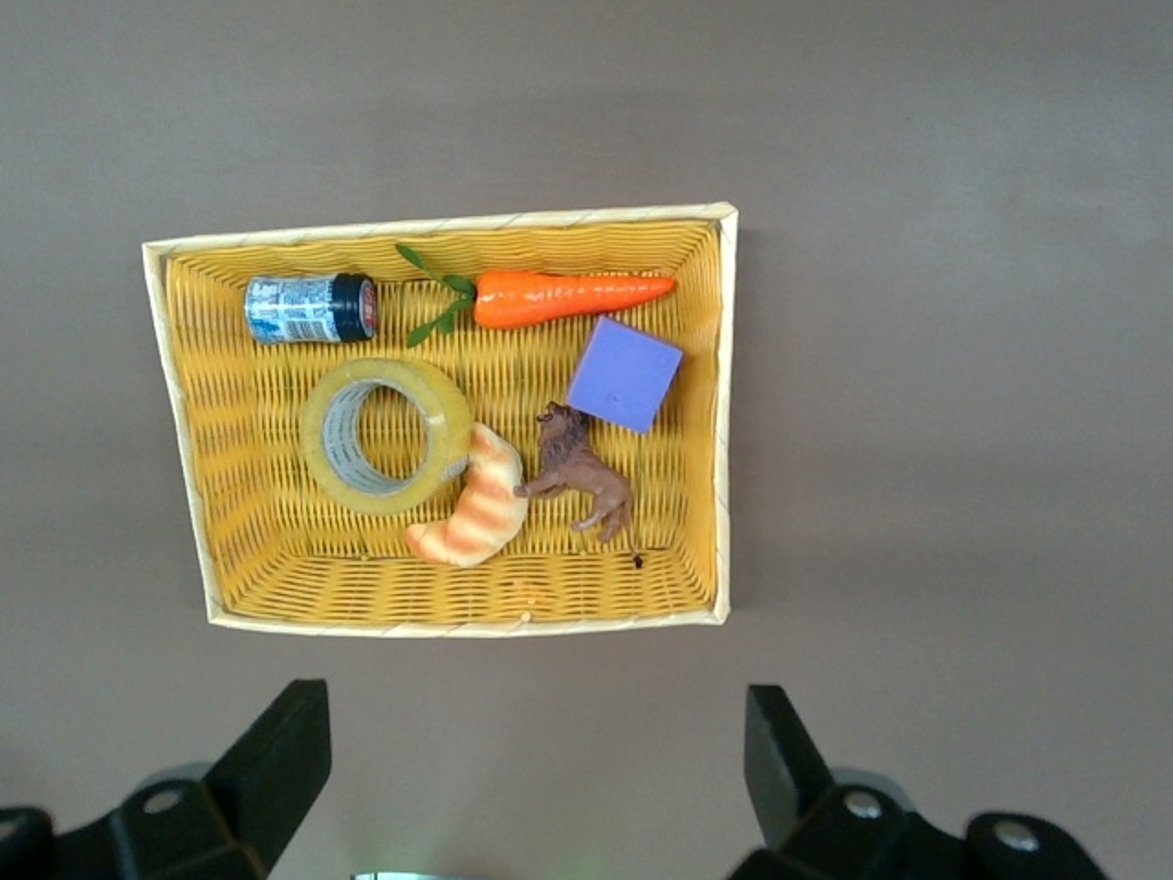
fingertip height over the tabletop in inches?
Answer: 15.3 inches
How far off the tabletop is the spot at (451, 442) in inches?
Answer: 2.3 inches
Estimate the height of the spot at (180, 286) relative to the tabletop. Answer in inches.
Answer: 2.1 inches
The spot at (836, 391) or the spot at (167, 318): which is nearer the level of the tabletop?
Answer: the spot at (836, 391)
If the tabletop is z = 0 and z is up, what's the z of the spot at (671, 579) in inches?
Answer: 1.3 inches
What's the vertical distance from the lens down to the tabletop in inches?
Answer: 21.1 inches
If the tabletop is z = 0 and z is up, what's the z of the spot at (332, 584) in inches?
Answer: 0.9 inches
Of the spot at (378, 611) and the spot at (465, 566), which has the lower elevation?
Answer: the spot at (465, 566)
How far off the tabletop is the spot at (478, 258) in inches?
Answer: 1.4 inches
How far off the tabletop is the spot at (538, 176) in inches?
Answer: 0.0 inches
